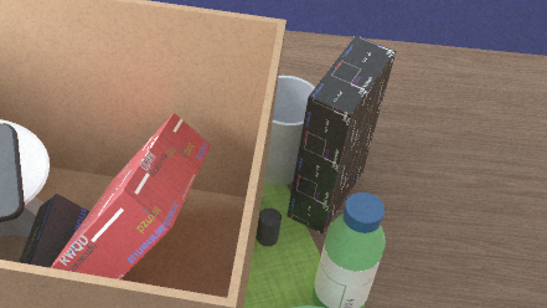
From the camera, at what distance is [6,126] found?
588mm

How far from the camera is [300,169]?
0.73 m

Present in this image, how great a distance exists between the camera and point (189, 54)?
666 millimetres

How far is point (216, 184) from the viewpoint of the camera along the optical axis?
30.89 inches

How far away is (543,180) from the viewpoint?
85.1cm

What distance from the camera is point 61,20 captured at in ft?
2.15

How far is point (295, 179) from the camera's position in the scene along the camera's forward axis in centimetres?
74.4
